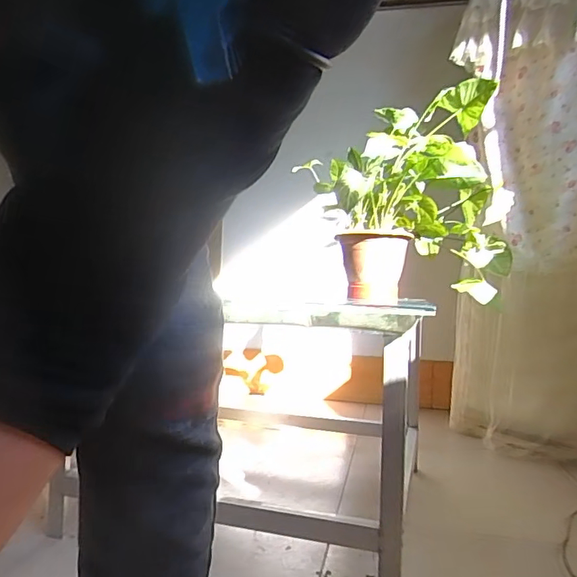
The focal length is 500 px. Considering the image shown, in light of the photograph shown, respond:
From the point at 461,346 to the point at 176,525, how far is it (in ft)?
4.73

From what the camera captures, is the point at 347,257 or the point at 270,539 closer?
the point at 270,539

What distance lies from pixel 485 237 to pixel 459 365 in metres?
0.60

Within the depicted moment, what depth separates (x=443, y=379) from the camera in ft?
5.89

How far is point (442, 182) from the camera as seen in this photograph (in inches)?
53.26

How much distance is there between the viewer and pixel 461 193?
4.450 feet

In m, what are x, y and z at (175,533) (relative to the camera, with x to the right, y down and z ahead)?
(-0.090, 0.195, 0.400)

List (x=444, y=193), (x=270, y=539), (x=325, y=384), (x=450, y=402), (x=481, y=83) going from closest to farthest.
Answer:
(x=270, y=539) < (x=481, y=83) < (x=444, y=193) < (x=450, y=402) < (x=325, y=384)

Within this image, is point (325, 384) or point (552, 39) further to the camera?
point (325, 384)

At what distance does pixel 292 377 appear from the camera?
6.985ft

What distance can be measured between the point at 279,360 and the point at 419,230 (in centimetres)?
98.3

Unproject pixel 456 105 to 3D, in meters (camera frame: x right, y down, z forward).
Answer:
(0.411, -0.448, 1.230)

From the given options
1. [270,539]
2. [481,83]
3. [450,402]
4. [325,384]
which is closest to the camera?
[270,539]

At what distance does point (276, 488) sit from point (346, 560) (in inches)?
13.72

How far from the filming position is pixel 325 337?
2.18 meters

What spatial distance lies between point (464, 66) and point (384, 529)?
154.1 centimetres

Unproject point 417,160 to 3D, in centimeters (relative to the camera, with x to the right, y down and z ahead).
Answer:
(31.5, -31.1, 122.1)

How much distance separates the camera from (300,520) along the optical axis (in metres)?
0.81

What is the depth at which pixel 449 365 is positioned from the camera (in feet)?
5.75

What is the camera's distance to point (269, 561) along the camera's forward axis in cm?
87.6

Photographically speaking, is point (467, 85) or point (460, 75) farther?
point (460, 75)

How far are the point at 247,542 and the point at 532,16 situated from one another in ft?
5.39

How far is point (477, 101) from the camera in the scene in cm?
120.5
